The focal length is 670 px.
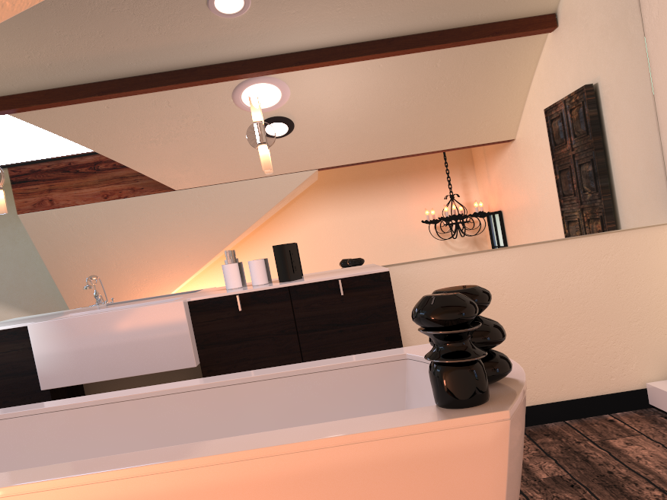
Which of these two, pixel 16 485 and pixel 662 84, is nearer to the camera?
pixel 16 485

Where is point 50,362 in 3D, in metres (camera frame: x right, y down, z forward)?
(-1.11, 0.44, 2.61)

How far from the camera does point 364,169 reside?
10.1ft

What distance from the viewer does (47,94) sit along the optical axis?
3.05 meters

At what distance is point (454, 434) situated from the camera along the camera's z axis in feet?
3.76

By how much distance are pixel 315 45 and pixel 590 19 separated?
1254 mm

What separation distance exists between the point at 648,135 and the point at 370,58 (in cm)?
131

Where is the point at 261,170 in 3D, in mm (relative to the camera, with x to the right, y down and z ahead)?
(-326, -358, 3071)

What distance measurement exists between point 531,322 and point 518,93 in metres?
1.05

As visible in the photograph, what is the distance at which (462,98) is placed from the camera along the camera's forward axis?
3.11 metres

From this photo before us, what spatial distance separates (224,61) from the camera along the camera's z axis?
308cm

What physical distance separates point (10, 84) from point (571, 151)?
2552mm

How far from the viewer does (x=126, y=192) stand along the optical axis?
10.0 ft

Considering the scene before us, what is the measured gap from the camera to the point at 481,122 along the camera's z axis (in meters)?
3.10

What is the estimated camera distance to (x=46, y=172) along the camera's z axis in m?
3.04

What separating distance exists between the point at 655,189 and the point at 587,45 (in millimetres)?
728

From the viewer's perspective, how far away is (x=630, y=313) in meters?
3.13

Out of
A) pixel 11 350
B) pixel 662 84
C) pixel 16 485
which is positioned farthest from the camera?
pixel 662 84

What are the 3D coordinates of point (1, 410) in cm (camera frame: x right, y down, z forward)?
(-94, 45, 188)

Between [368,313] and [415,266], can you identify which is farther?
[415,266]

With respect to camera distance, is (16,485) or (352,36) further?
(352,36)

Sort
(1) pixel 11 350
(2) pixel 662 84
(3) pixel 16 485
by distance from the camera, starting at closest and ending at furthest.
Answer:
(3) pixel 16 485 < (1) pixel 11 350 < (2) pixel 662 84

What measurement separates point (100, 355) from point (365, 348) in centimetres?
105
